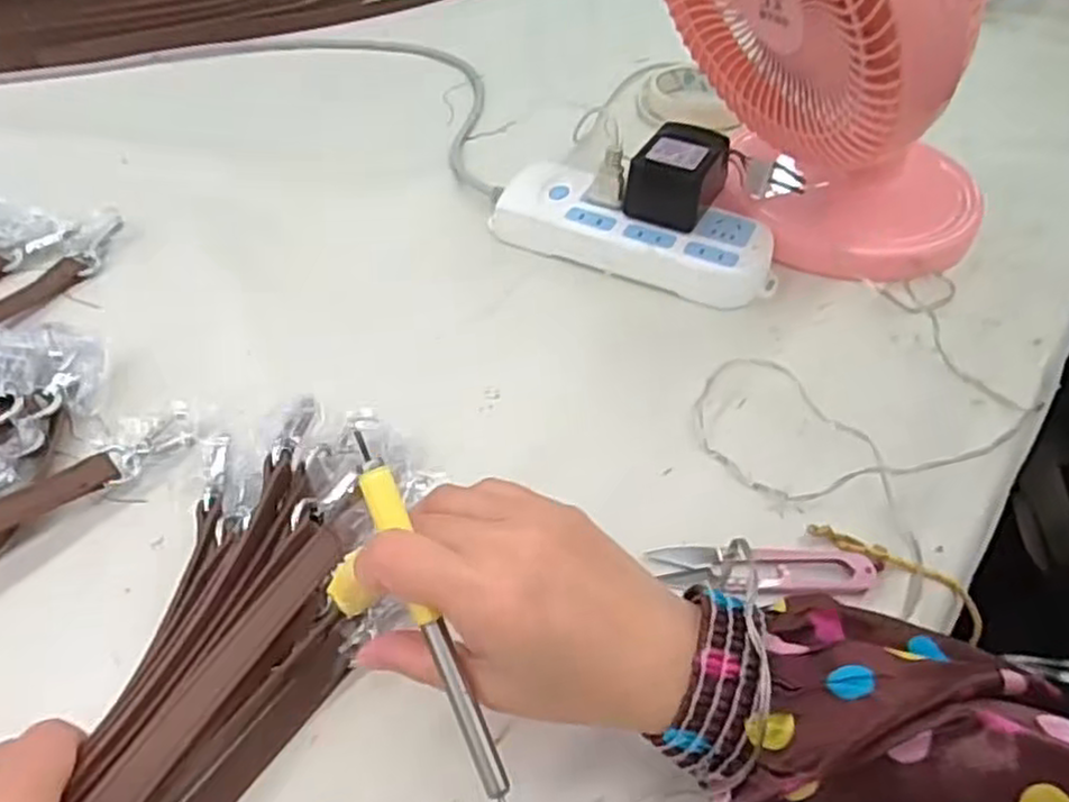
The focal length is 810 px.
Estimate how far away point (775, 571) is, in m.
0.374
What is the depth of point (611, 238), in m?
0.534
